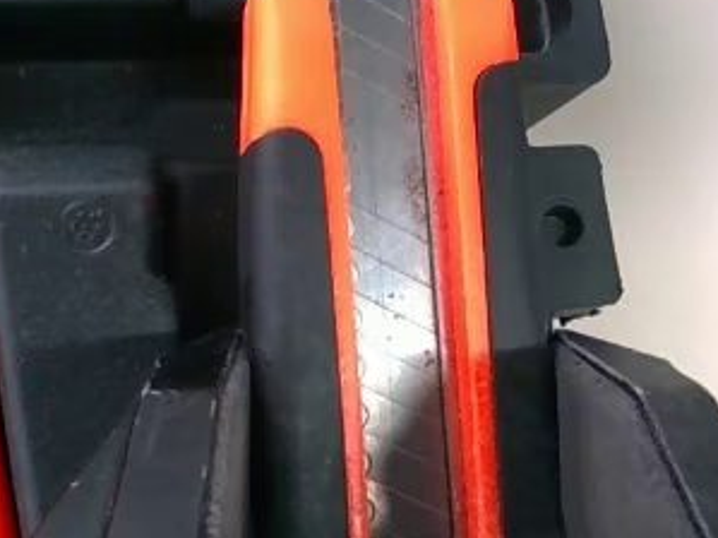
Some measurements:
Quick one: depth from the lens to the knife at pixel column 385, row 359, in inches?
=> 3.6 in
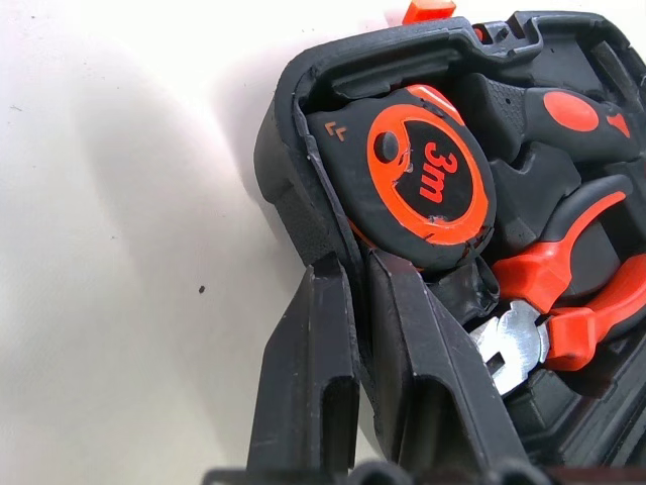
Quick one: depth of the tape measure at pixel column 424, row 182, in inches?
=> 4.5 in
